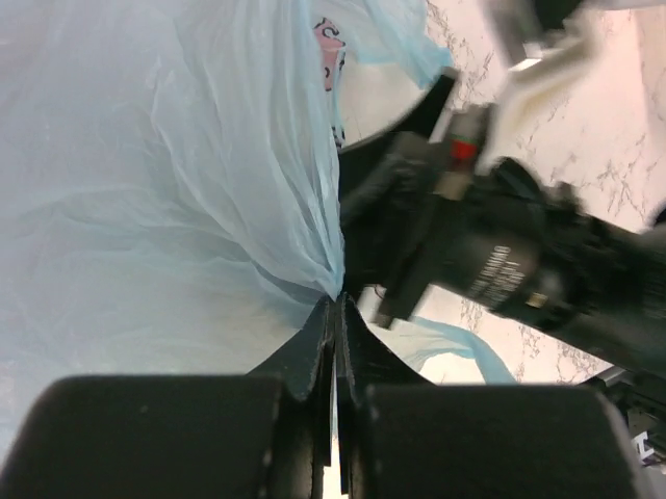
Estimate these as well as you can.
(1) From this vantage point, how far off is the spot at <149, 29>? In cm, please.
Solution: It's 28.2cm away.
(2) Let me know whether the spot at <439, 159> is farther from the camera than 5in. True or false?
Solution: True
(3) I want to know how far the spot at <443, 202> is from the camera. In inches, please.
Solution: It's 5.9in away.
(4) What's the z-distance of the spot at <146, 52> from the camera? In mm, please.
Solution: Maybe 284mm.
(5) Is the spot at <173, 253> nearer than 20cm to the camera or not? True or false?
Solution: False
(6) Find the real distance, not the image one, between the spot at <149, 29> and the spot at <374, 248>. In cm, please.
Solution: Around 24.2cm, point to point.
